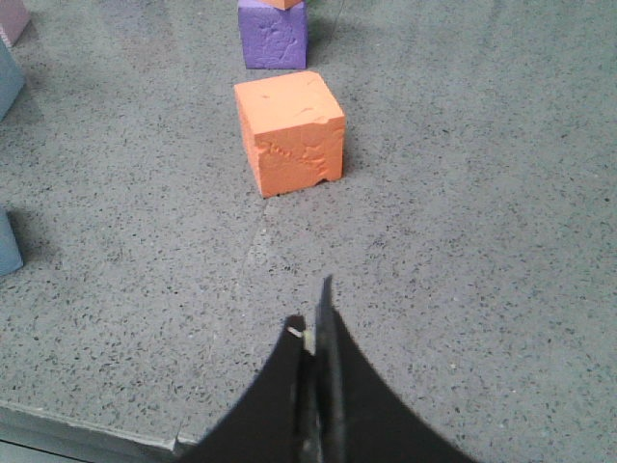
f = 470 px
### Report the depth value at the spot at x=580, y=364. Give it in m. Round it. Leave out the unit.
0.26

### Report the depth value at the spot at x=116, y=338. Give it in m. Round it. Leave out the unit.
0.28

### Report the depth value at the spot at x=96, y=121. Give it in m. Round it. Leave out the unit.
0.41

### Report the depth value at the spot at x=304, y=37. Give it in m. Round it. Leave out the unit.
0.44

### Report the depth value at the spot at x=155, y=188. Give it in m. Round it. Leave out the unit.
0.36

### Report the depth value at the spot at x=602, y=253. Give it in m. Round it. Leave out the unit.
0.31

